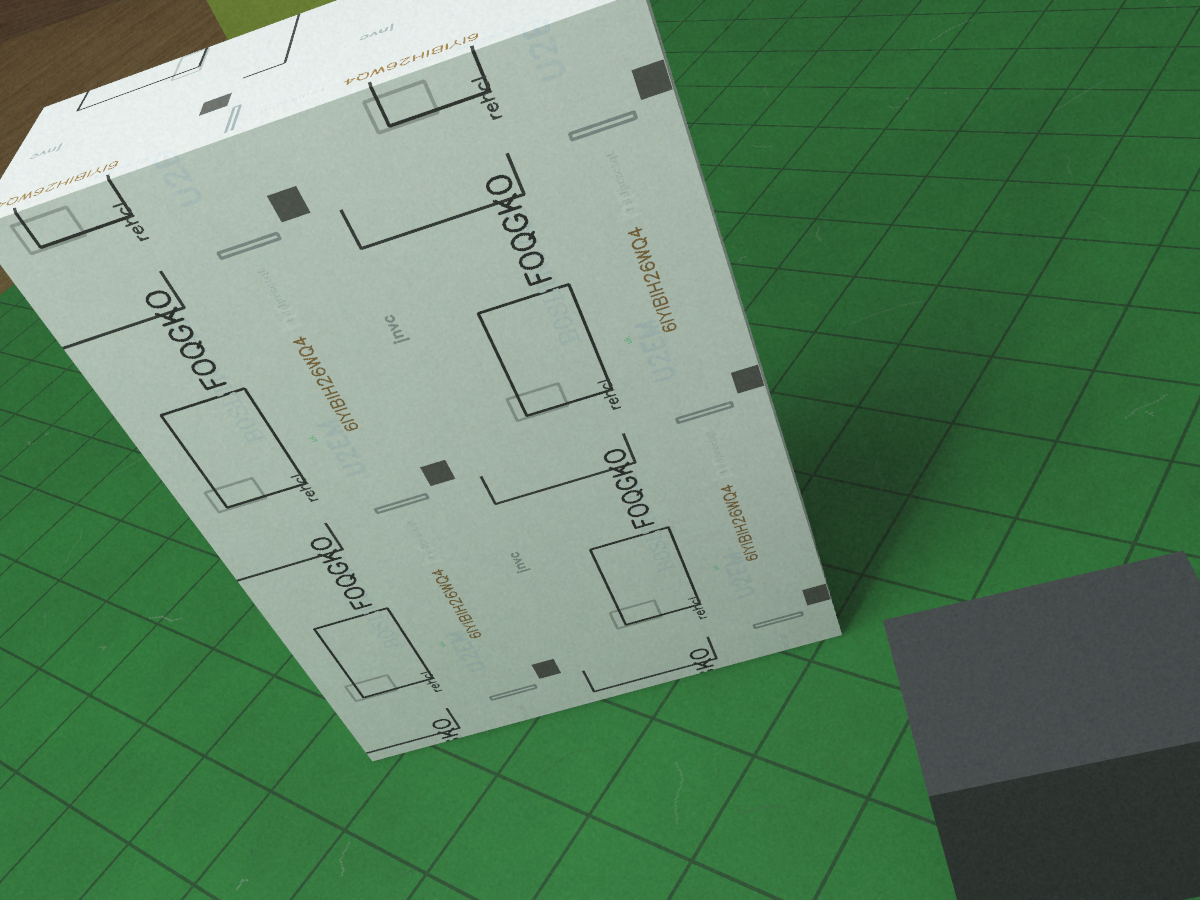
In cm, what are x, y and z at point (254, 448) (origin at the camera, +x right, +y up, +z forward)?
(-8.8, 0.0, 32.5)

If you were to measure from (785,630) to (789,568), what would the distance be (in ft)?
0.087

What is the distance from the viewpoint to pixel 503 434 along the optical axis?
32.8cm

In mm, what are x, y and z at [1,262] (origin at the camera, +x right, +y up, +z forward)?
(-134, 42, 286)

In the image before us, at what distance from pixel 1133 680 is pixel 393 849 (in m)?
0.219

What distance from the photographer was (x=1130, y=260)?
1.548ft

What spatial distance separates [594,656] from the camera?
385mm

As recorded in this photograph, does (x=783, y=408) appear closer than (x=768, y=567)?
No

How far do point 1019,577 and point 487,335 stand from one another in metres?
0.182

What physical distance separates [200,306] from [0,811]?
0.820 ft

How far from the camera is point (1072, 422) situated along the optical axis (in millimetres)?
422

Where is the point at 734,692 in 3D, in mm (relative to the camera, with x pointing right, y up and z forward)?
(41, -73, 385)

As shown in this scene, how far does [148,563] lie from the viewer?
0.529m

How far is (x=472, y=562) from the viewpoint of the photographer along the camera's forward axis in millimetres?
357

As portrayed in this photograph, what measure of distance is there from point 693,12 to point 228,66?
509 mm

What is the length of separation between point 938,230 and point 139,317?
33.9cm

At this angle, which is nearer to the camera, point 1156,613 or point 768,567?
point 1156,613

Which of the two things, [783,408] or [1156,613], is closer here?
[1156,613]

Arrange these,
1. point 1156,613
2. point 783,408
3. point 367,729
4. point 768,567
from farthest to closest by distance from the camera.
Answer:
point 783,408 → point 367,729 → point 768,567 → point 1156,613

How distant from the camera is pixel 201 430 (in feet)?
1.051

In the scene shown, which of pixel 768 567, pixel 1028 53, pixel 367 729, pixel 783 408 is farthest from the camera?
pixel 1028 53

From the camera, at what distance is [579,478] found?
1.114 feet

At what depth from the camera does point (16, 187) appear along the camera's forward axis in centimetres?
28.8
